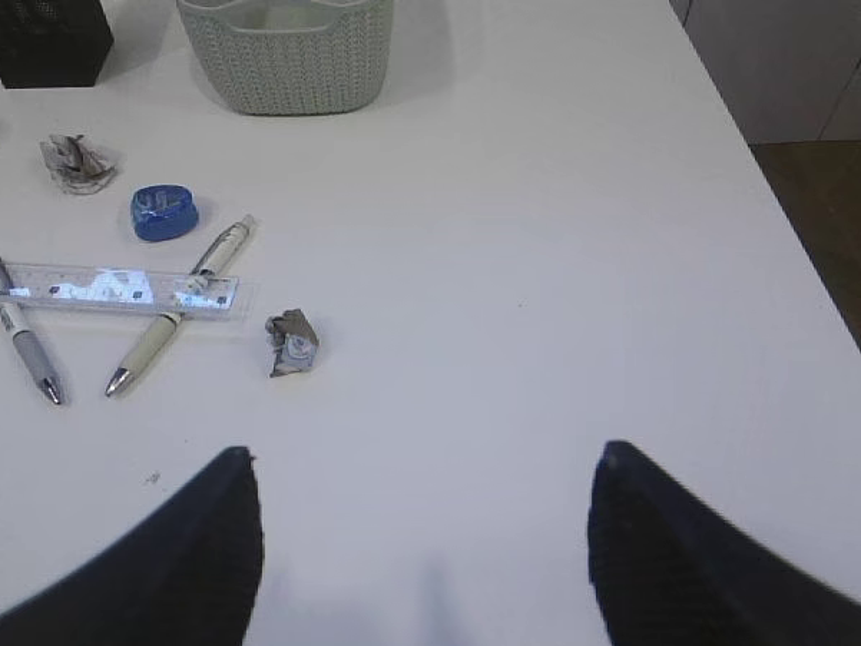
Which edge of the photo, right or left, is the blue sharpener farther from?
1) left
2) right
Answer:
2
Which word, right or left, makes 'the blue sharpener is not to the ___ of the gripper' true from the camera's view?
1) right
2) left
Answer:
1
